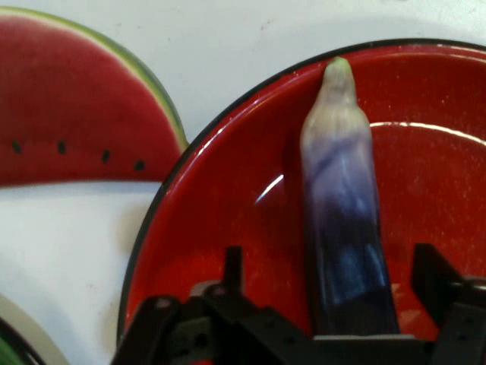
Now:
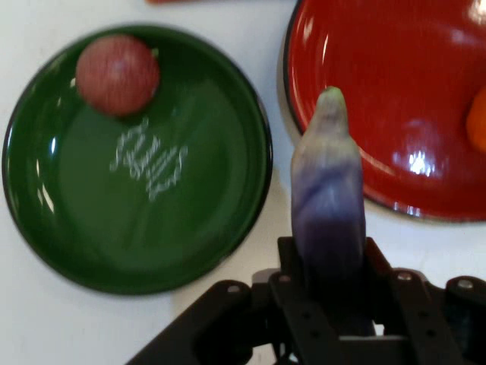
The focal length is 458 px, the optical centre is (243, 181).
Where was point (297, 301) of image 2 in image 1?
on the gripper
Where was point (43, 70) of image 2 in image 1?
out of view
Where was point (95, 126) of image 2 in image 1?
out of view
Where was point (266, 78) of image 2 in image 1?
[104, 331]
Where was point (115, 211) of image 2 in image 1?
out of view
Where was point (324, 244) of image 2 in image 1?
moved
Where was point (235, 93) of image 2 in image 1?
out of view
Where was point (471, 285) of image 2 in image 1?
out of view
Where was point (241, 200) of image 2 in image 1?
out of view
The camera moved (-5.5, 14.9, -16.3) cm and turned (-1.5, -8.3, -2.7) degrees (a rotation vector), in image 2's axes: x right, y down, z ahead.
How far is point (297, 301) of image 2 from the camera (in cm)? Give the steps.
In image 1: it moves with the camera, so can't triangulate
Depth by eye ≈ 11.8 cm
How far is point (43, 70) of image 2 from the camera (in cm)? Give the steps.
In image 1: out of view, so can't triangulate
Depth by eye ≈ 36.7 cm
